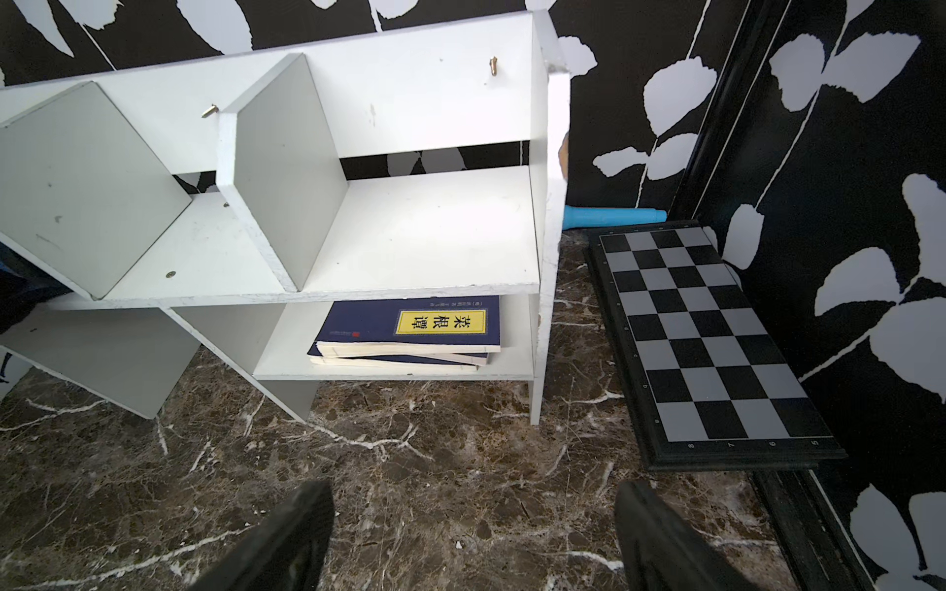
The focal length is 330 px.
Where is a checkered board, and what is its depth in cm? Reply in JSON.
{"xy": [721, 407], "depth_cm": 36.7}
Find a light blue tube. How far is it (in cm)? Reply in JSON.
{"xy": [579, 216], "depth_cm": 61.8}
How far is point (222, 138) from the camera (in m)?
0.198
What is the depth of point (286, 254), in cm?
24.0
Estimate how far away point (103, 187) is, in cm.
27.8
